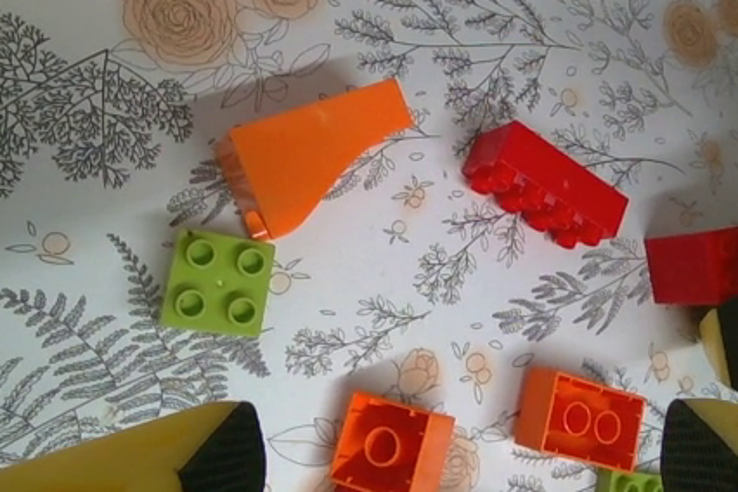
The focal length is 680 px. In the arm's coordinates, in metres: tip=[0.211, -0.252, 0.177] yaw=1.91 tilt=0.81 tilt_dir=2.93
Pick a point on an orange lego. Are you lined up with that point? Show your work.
Orange lego: at (283, 158)
Spot straight below the gripper: (237, 373)
Gap right in the image ~ 0.006 m
Gap up in the image ~ 0.070 m
Image right, in the arm's axes = (cos(yaw), sin(yaw)) = (cos(1.91), sin(1.91)) = (-0.333, 0.943)
Image up, in the arm's axes = (-sin(yaw), cos(yaw)) = (-0.943, -0.333)
Move = gap right * image right + gap up * image up = 0.006 * (-0.333, 0.943) + 0.070 * (-0.943, -0.333) = (-0.068, -0.018) m
Goal = tip + move = (0.211, -0.252) + (-0.068, -0.018) = (0.143, -0.270) m
Length of the move = sqrt((-0.068)**2 + (-0.018)**2) = 0.070 m
Lined up (within 0.02 m)? 0.070 >= 0.02, so no
